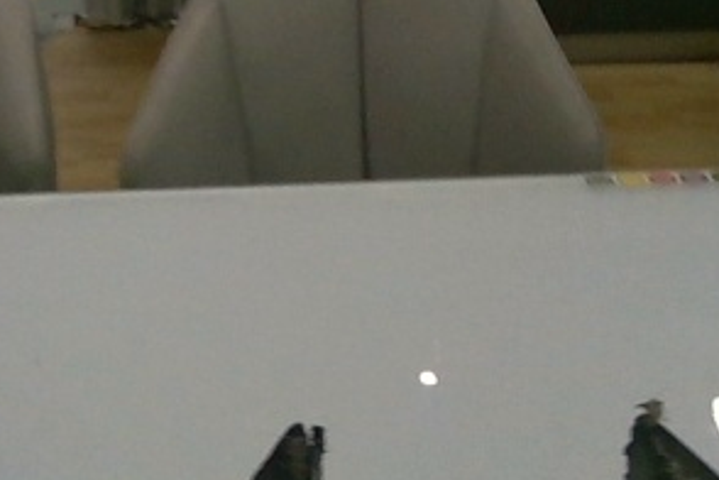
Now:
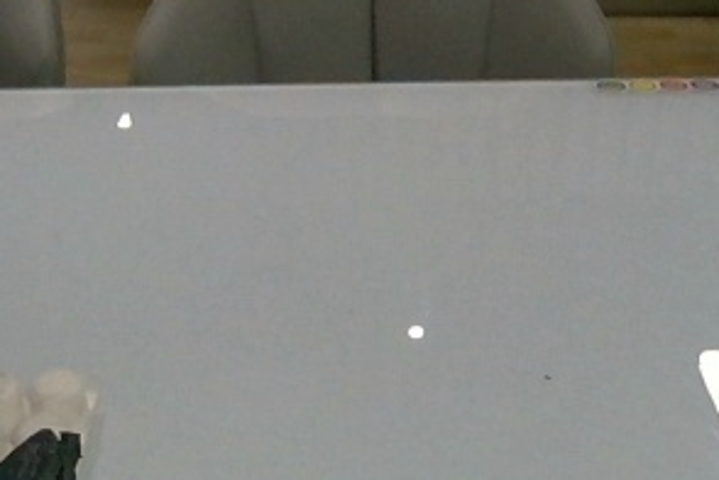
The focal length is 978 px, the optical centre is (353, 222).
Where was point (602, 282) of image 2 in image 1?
[585, 409]
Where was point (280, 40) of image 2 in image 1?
[269, 133]
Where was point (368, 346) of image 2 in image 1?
out of view
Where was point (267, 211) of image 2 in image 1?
[250, 331]
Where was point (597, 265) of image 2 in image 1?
[581, 389]
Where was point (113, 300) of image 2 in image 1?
[93, 436]
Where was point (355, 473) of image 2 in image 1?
out of view
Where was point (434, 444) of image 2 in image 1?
out of view
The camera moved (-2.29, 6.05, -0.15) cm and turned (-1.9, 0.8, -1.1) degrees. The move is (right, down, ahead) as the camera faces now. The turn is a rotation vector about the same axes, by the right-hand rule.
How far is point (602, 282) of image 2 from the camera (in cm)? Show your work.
Same point in image 1: (585, 409)
Lens distortion: small
With the camera's turn undone = (585, 409) rotated by (1.9, -0.8, 1.1) degrees = (566, 379)
Parallax in y = 379 - 282 = 97 px
Pixels from centre = 379 - 222 = 157 px
Depth = (focal length × move down - pixels from centre × move ahead) / parallax = (978 × 6.05 - 157 × (-0.15)) / 97 = (5916.9 - (-23.55)) / 97 = 5940.45 / 97 = 61.2 cm
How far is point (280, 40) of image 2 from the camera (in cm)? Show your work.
Same point in image 1: (269, 133)
Lens distortion: small
With the camera's turn undone = (269, 133) rotated by (1.9, -0.8, 1.1) degrees = (257, 98)
Parallax in y = 98 - 40 = 58 px
Pixels from centre = 98 - 222 = -124 px
Depth = (focal length × move down - pixels from centre × move ahead) / parallax = (978 × 6.05 - (-124) × (-0.15)) / 58 = (5916.9 - 18.6) / 58 = 5898.3 / 58 = 101.7 cm
